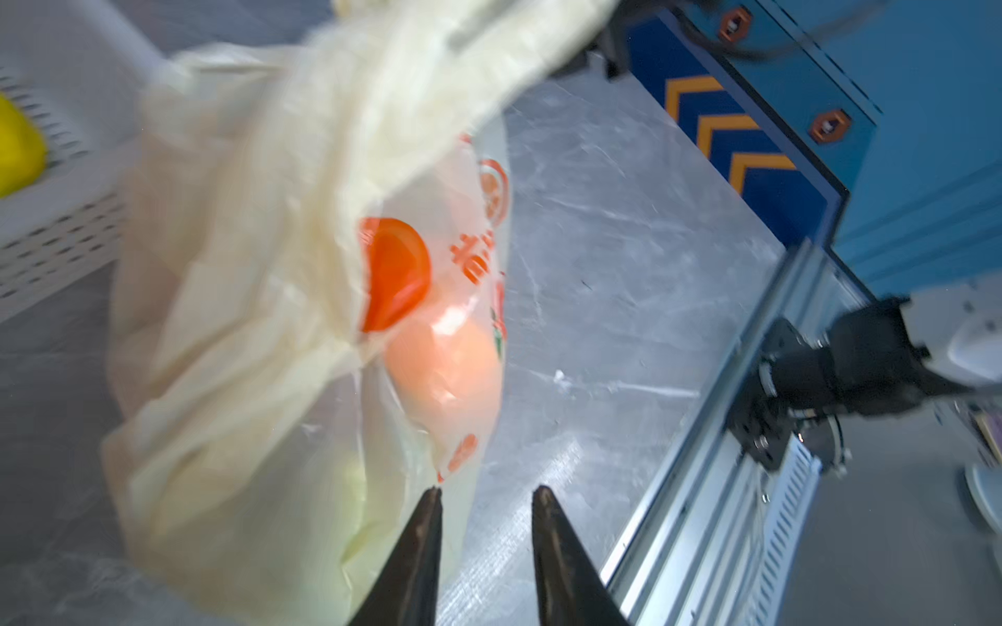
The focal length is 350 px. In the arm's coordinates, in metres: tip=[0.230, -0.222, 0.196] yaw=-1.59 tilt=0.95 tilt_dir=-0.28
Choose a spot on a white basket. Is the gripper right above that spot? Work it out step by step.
White basket: pixel (78, 61)
Spot straight below the gripper: (403, 492)
Gap right in the picture ≈ -0.225 m
Gap up in the picture ≈ 0.221 m
Picture right, in the arm's axes = (cos(yaw), sin(yaw)) = (cos(-1.59), sin(-1.59)) = (-0.019, -1.000)
Picture up, in the arm's axes = (-sin(yaw), cos(yaw)) = (1.000, -0.019)
Move = gap right × picture right + gap up × picture up = -0.225 × (-0.019, -1.000) + 0.221 × (1.000, -0.019) = (0.225, 0.221) m
Target = tip + move = (0.230, -0.222) + (0.225, 0.221) = (0.455, -0.001) m
Distance to move = √(0.225² + 0.221²) = 0.315 m
Lined up (within 0.02 m)? 0.315 ≥ 0.02, so no
